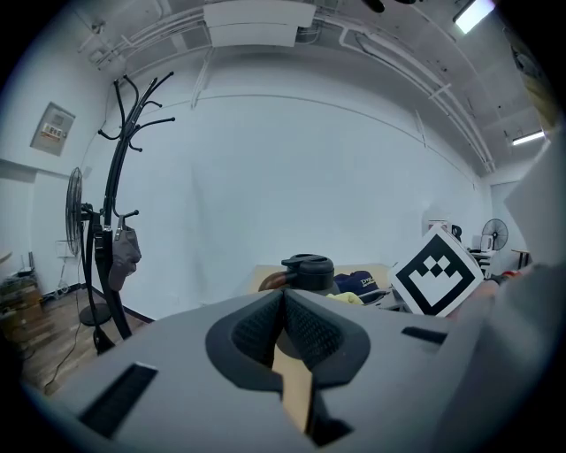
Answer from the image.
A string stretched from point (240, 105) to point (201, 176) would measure 0.75 m.
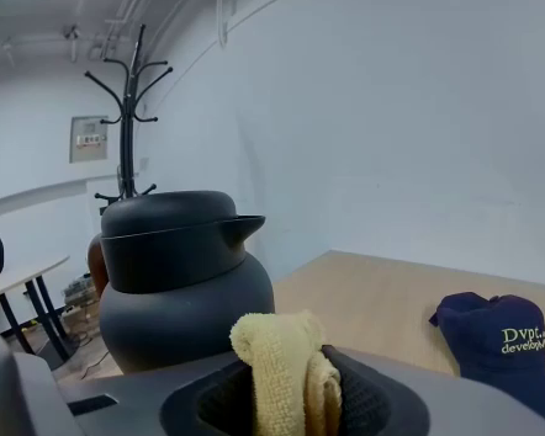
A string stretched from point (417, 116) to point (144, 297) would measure 0.81 m.
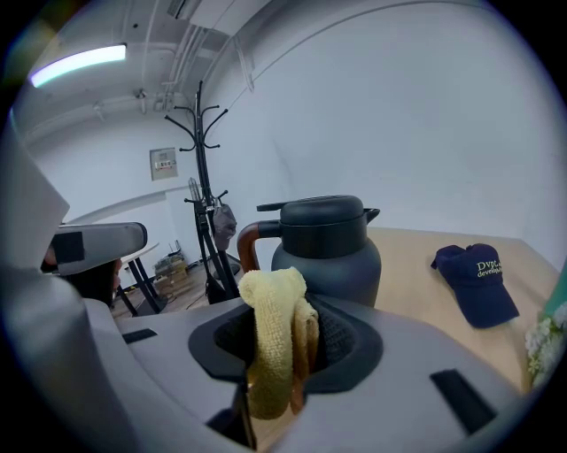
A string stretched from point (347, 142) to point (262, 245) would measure 1.36 m.
